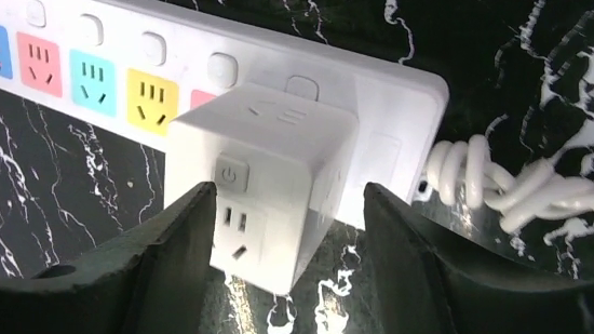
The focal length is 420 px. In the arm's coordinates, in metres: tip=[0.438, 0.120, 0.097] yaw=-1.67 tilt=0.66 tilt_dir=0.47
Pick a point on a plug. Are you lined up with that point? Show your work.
Plug: pixel (275, 148)
Spot straight below the gripper: (288, 191)
Gap right in the picture ≈ -0.004 m
Gap up in the picture ≈ 0.017 m
Picture right, in the arm's axes = (cos(yaw), sin(yaw)) = (cos(-1.67), sin(-1.67)) = (-0.099, -0.995)
Picture up, in the arm's axes = (-sin(yaw), cos(yaw)) = (0.995, -0.099)
Move = gap right × picture right + gap up × picture up = -0.004 × (-0.099, -0.995) + 0.017 × (0.995, -0.099) = (0.017, 0.002) m
New position = tip + move = (0.438, 0.120) + (0.017, 0.002) = (0.455, 0.122) m
Distance to move = √(0.017² + 0.002²) = 0.017 m
Lined up (within 0.02 m)? 0.017 < 0.02, so yes
